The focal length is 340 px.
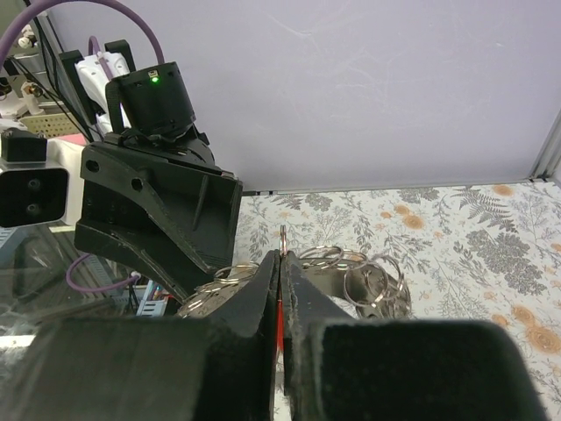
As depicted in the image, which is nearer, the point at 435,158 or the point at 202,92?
the point at 202,92

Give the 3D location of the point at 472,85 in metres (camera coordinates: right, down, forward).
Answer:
(0.378, -0.259, 0.681)

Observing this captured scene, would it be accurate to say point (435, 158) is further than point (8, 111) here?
No

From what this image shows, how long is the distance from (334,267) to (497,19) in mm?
686

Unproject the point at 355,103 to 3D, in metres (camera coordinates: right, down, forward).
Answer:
(0.148, -0.229, 0.705)

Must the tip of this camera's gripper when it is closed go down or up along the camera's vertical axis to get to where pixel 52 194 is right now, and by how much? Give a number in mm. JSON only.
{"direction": "up", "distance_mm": 32}

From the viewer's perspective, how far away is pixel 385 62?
0.65 m

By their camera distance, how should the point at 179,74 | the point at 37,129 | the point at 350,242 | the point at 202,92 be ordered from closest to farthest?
the point at 179,74
the point at 350,242
the point at 202,92
the point at 37,129

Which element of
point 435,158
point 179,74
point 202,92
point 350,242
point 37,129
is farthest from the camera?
point 37,129

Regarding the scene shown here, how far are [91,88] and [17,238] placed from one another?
46.2cm

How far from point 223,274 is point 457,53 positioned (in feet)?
2.24

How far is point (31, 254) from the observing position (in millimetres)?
740

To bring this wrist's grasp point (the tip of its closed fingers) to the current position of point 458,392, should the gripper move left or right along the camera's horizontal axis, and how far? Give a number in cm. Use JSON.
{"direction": "right", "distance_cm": 1.6}

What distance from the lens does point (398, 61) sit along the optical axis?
653 millimetres

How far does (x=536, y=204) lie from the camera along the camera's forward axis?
69.7 centimetres

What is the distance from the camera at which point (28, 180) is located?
0.697 ft

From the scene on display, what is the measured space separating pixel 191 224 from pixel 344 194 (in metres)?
0.60

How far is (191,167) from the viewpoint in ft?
0.76

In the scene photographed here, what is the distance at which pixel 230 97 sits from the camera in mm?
698

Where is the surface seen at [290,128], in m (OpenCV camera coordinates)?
(0.015, -0.186, 0.742)

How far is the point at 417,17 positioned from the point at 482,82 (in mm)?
195

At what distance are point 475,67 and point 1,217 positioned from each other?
76.5cm

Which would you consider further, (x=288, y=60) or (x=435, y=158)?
(x=435, y=158)

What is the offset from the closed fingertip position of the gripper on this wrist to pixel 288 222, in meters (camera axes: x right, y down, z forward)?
(0.011, -0.003, 0.548)

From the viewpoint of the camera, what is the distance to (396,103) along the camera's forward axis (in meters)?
0.70

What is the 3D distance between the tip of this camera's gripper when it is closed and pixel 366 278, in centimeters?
4.4

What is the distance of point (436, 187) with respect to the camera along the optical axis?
759 mm
